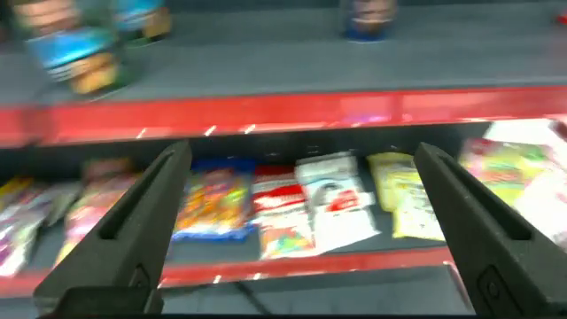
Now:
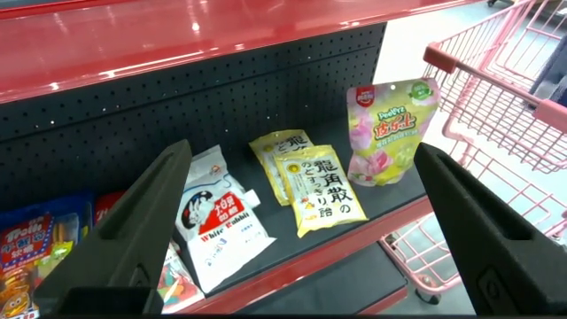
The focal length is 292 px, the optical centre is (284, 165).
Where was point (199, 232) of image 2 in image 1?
[325, 210]
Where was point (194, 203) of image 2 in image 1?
[324, 189]
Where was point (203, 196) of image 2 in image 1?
[331, 186]
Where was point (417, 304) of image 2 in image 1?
out of view
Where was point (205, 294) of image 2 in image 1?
[321, 253]
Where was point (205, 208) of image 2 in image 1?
[331, 195]
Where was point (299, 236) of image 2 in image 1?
[395, 237]
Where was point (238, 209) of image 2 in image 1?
[355, 203]
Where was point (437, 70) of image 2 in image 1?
[556, 138]
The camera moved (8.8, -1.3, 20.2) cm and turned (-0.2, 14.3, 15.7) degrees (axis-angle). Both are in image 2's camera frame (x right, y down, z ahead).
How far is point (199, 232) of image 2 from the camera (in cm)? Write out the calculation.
Match in image 1: (325, 210)
Lens distortion: small
With the camera's turn undone = (325, 210) rotated by (0.2, -14.3, -15.7) degrees = (263, 206)
Parallax in x = 263 − 199 = 64 px
Pixels from centre = 263 − 284 = -21 px
Depth = (focal length × move right − pixels from centre × move ahead) ÷ parallax = (292 × 8.8 − (-21) × 20.2) ÷ 64 = (2569.6 − (-424.2)) ÷ 64 = 2993.8 ÷ 64 = 46.8 cm
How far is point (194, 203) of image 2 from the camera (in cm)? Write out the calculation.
Match in image 1: (324, 189)
Lens distortion: small
With the camera's turn undone = (324, 189) rotated by (0.2, -14.3, -15.7) degrees = (256, 186)
Parallax in x = 256 − 194 = 62 px
Pixels from centre = 256 − 284 = -28 px
Depth = (focal length × move right − pixels from centre × move ahead) ÷ parallax = (292 × 8.8 − (-28) × 20.2) ÷ 62 = (2569.6 − (-565.6)) ÷ 62 = 3135.2 ÷ 62 = 50.6 cm
